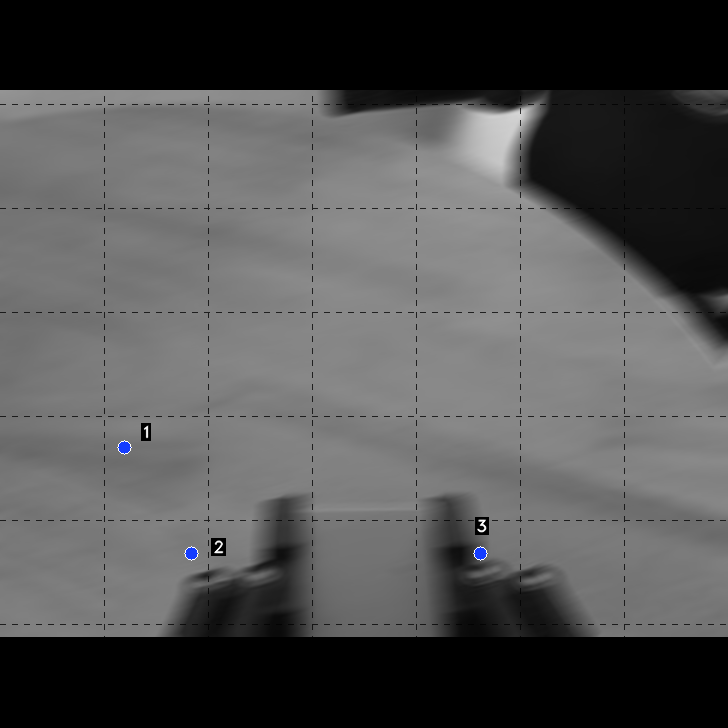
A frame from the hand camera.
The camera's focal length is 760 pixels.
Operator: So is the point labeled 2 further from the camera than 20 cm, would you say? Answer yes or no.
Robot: yes
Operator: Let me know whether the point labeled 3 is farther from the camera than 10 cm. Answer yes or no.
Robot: yes
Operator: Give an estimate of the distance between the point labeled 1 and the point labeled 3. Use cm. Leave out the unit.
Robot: 15.0
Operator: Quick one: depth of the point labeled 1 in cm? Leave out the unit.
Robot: 31.5
